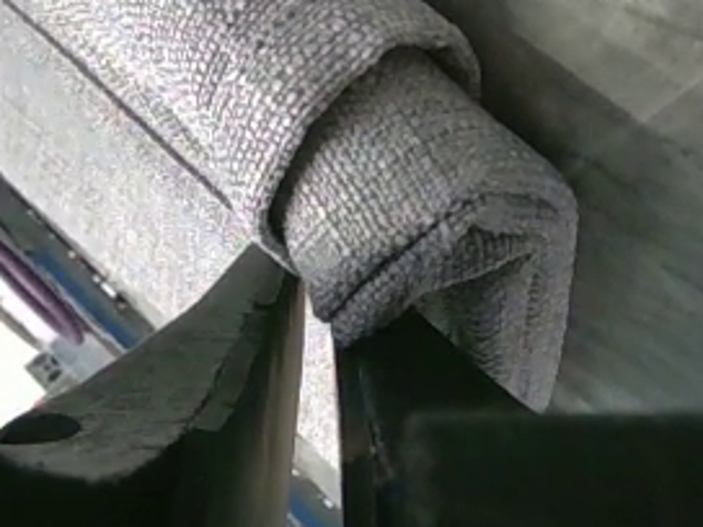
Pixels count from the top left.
Distance (the spot at <567, 360>, the spot at <254, 83>) (inches): 2.6
range to the spot at <616, 269> (inches): 4.4
which farther the spot at <76, 184> or the spot at <208, 89>: spot at <76, 184>
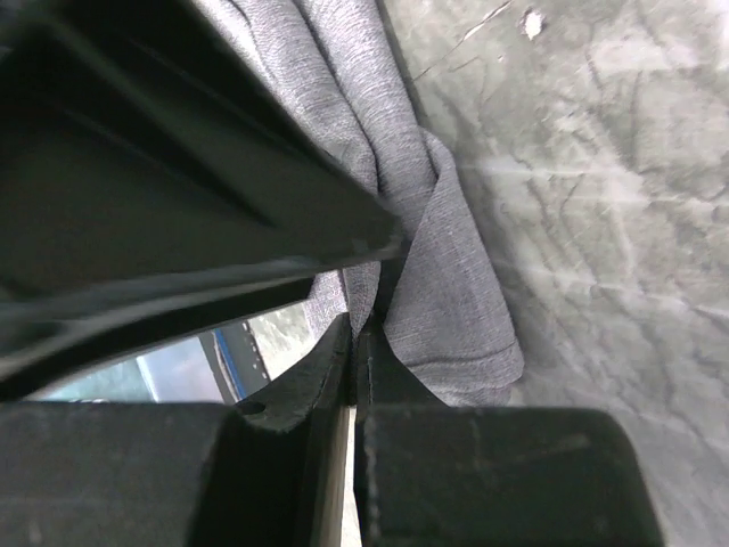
Distance (the spot at <532, 296>, the spot at <320, 86>) (inches): 3.8
range to the spot at <320, 86> (inches): 5.8
which farther the spot at <496, 293> or the spot at <701, 128>: spot at <496, 293>
